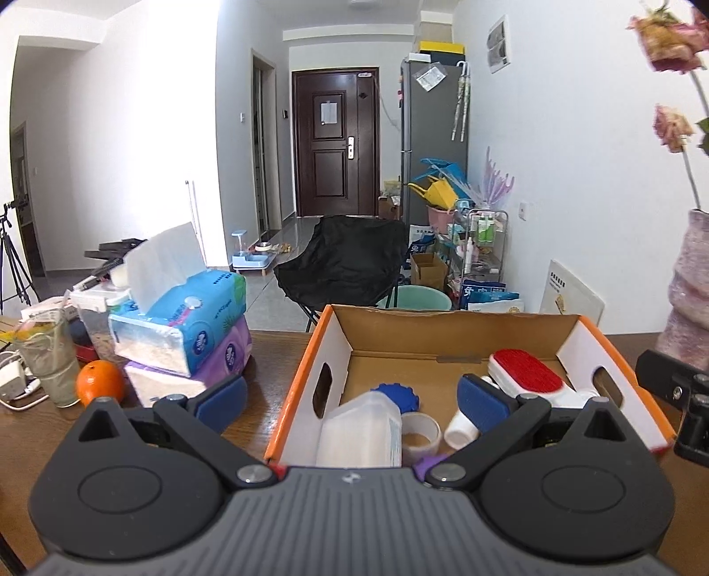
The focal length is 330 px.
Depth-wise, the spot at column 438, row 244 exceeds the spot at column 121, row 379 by 2.12 m.
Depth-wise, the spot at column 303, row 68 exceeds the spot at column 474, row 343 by 3.31 m.
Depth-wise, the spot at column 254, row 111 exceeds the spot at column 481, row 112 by 0.90 m.
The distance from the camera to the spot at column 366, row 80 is 3.77 m.
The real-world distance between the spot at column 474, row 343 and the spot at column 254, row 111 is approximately 3.49 m.
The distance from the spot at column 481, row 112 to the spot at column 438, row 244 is 1.09 m.
